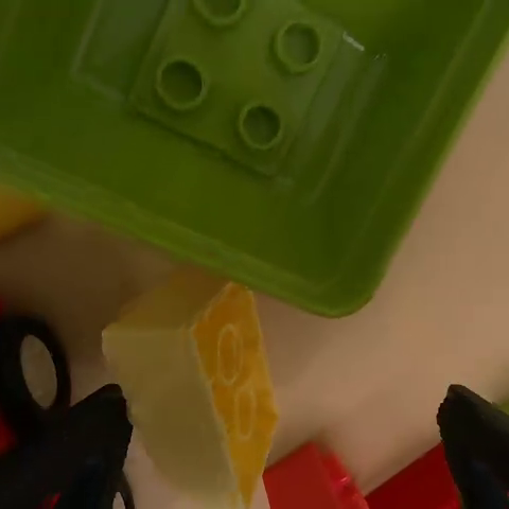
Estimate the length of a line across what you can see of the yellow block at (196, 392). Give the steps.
Real size ≈ 3.3 cm
Edge pixels: (128, 408), (268, 377)
Size in the image = √((268 - 128)² + (408 - 377)²) = 143 px
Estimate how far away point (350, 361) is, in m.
0.13
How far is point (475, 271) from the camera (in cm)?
13.0
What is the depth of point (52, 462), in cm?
6.5
